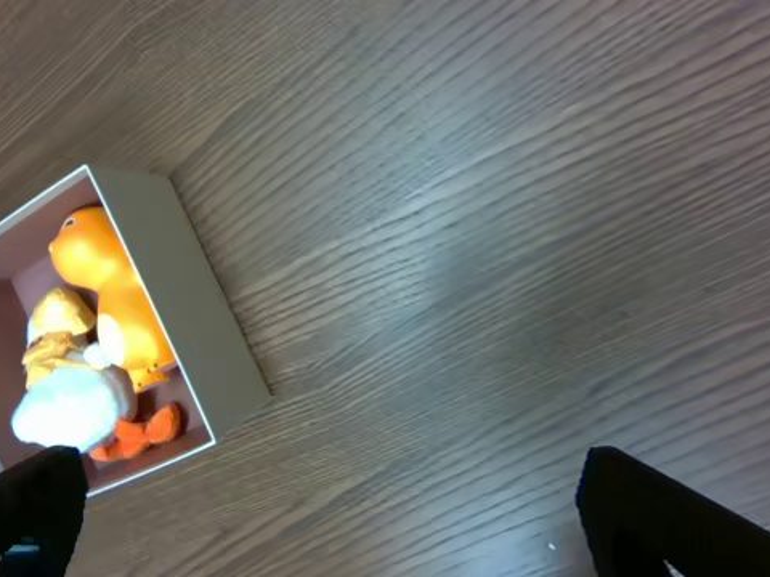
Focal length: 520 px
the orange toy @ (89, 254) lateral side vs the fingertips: left
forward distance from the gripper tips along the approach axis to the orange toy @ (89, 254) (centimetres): 26.5
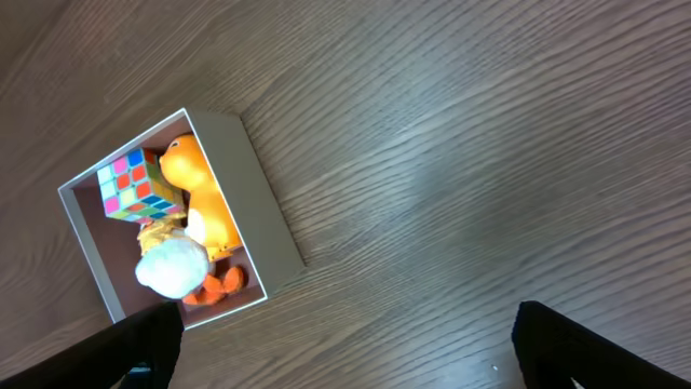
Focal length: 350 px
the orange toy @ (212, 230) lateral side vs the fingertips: left
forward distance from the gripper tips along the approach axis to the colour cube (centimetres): 25.4
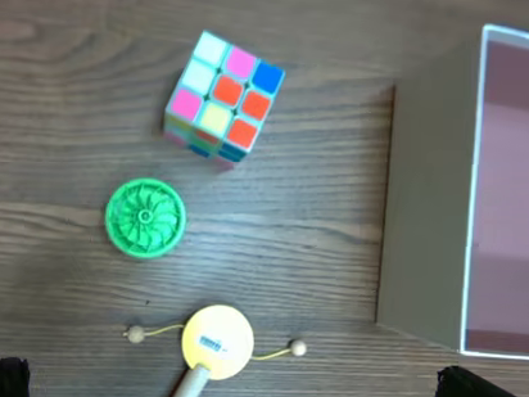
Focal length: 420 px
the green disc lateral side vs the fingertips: left
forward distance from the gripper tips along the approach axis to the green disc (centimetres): 17.2
